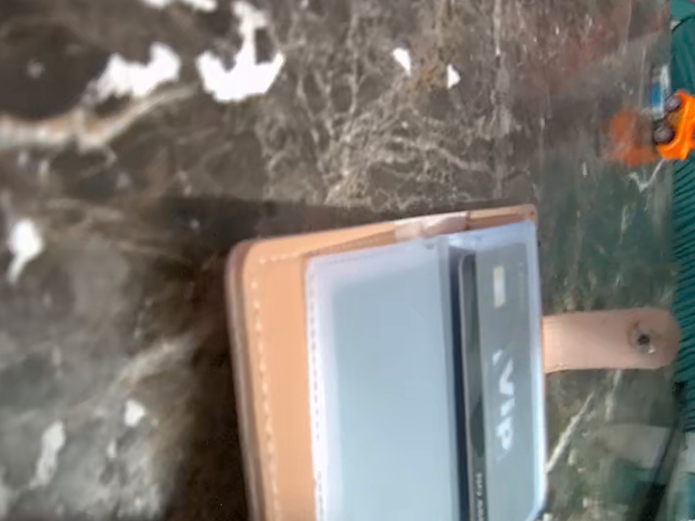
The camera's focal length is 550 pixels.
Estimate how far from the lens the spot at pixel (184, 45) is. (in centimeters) About 8.8 centimeters.
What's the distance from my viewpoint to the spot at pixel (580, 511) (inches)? About 10.8 inches.
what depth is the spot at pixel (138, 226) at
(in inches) About 3.1 inches.
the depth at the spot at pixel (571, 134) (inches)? About 10.5 inches.
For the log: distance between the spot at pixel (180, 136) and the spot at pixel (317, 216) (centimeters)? About 3.5 centimeters.
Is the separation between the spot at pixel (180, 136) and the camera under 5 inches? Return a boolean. True
